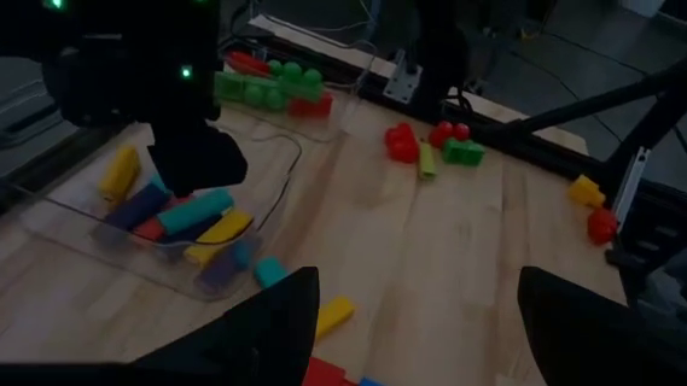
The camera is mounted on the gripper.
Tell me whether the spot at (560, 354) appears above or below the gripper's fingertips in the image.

below

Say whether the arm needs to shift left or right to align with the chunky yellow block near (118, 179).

left

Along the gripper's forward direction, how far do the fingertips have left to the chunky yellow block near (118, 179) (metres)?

0.313

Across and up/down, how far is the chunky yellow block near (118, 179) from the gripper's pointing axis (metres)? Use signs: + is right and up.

(-0.305, -0.046)

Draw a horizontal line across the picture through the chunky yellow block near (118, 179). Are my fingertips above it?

no

